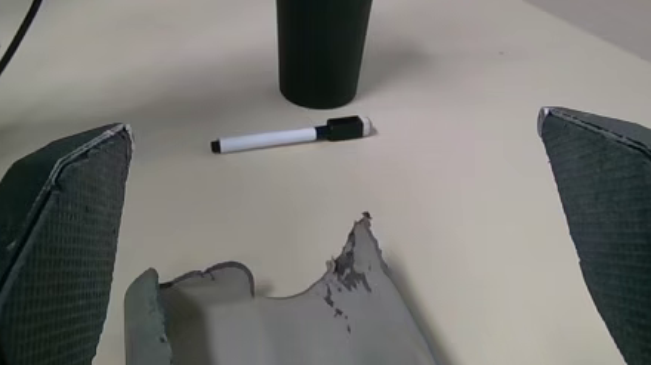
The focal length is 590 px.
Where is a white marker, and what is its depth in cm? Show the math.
Pixel: (352, 127)
Opposite edges: (211, 144), (371, 126)
Apparent size = √((371 − 211)² + (144 − 126)²) = 161 px
True size ≈ 11.2 cm
Distance = focal length × true size / apparent size = 590 × 11.2 / 161 = 41.0 cm
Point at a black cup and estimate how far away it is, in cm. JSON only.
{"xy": [320, 58], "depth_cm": 42.6}
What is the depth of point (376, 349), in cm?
24.5
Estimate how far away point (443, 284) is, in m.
0.284
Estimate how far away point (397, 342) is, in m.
0.250
